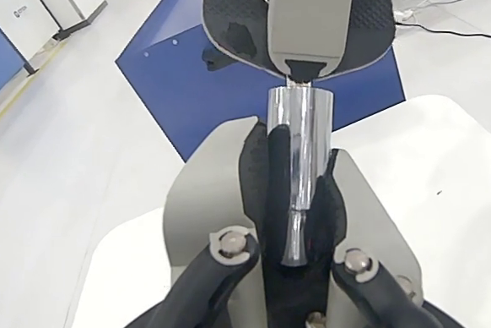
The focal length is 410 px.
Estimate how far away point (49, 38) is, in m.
5.44
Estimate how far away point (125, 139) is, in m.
2.40
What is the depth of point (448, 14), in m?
2.15
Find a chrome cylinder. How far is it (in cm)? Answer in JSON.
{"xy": [297, 106], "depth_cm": 11.5}
